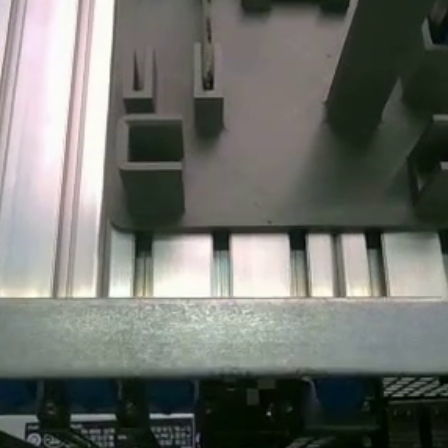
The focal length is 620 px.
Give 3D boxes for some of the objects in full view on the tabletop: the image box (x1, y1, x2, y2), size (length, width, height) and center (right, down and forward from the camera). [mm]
gray plastic part: [116, 114, 185, 219], [36, 30, 47], [-35, -23, 309] mm
gray plastic part: [193, 42, 224, 136], [32, 15, 33], [-8, -67, 339] mm

